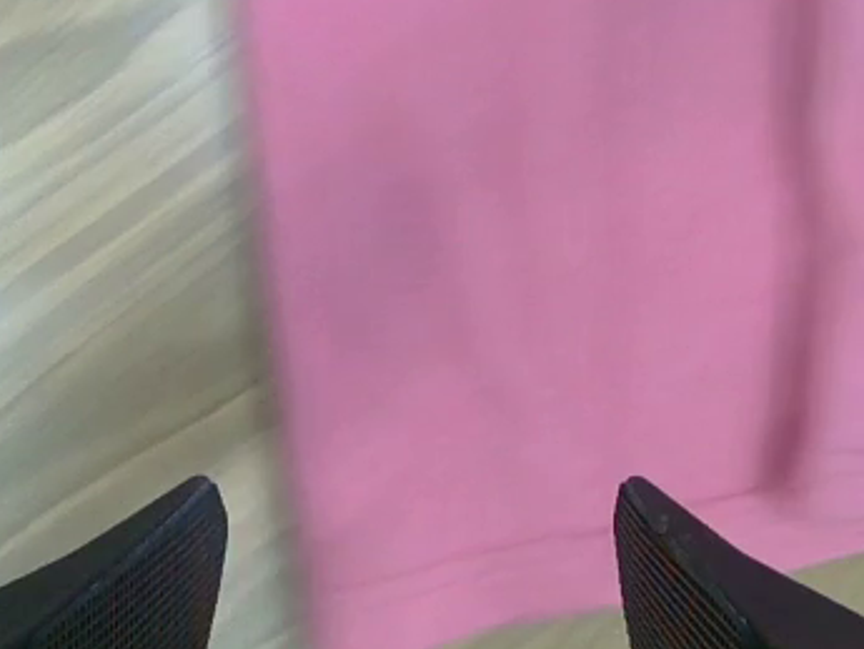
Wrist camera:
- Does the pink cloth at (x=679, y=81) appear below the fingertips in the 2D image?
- No.
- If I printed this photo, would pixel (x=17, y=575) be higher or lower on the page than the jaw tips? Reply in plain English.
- In the photo, pixel (x=17, y=575) appears lower than the jaw tips.
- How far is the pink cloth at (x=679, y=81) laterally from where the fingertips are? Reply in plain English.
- Centering the tool tip on the pink cloth at (x=679, y=81) calls for a sideways translation of 7 centimetres to the right.
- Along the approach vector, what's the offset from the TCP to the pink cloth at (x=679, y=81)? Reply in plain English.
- The remaining forward travel before the fingers are even with the pink cloth at (x=679, y=81) is 15 centimetres.
